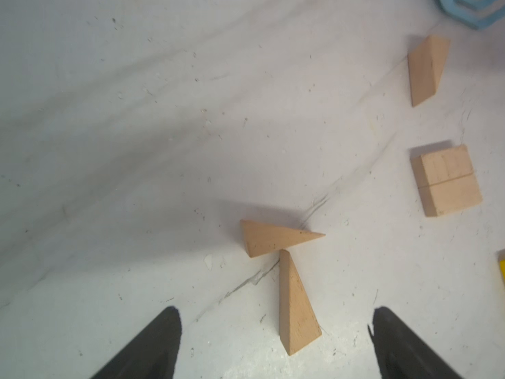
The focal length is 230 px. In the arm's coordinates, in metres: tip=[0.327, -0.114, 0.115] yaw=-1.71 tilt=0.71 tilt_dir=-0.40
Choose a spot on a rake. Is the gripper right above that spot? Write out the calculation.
Rake: at (476, 22)
Spot straight below the gripper: (254, 282)
Gap right in the picture ≈ 0.265 m
Gap up in the picture ≈ 0.274 m
Picture right, in the arm's axes = (cos(yaw), sin(yaw)) = (cos(-1.71), sin(-1.71)) = (-0.139, -0.990)
Picture up, in the arm's axes = (-sin(yaw), cos(yaw)) = (0.990, -0.139)
Move = gap right × picture right + gap up × picture up = 0.265 × (-0.139, -0.990) + 0.274 × (0.990, -0.139) = (0.234, -0.300) m
New position = tip + move = (0.327, -0.114) + (0.234, -0.300) = (0.561, -0.414) m
Distance to move = √(0.234² + (-0.300)²) = 0.380 m
Lined up (within 0.02 m)? 0.380 ≥ 0.02, so no
